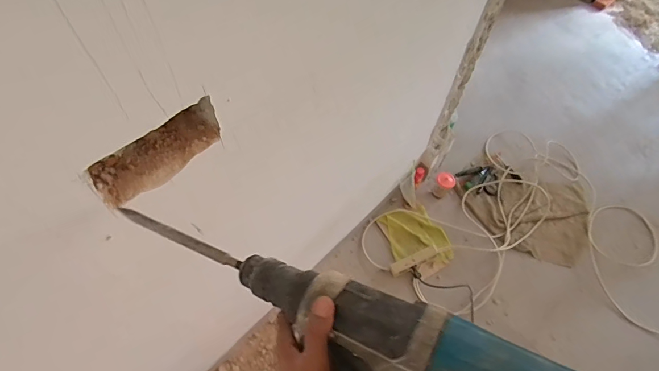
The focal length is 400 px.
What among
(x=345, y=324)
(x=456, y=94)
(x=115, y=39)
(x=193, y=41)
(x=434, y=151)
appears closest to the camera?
(x=345, y=324)

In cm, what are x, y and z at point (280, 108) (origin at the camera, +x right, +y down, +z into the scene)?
(-13.2, -20.7, 108.0)

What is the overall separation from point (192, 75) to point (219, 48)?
0.099 m

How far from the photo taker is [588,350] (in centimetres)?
150.2

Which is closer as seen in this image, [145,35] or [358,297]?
[358,297]

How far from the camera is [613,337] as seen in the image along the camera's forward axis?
4.995 feet

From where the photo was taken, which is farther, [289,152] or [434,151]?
[434,151]

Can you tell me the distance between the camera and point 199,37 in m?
1.015

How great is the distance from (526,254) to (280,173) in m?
1.178

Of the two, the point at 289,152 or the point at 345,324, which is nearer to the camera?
the point at 345,324

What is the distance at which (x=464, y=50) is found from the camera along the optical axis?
1.252 meters

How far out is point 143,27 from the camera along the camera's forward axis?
40.1 centimetres

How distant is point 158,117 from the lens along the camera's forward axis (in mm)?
492

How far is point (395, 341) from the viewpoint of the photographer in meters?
0.319

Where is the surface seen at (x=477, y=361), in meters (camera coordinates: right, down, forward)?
(0.113, 0.135, 0.303)

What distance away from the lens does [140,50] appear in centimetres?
41.7

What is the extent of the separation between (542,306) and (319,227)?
3.334 feet

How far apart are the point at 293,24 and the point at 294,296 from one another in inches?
32.89

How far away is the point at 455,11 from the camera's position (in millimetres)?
1071

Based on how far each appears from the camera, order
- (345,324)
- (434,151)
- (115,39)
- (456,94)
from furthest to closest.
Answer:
1. (434,151)
2. (456,94)
3. (115,39)
4. (345,324)

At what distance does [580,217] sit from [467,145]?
0.596 meters

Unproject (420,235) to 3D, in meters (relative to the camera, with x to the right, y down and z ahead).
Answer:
(0.394, 0.216, 1.716)

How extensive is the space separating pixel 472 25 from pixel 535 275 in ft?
3.482
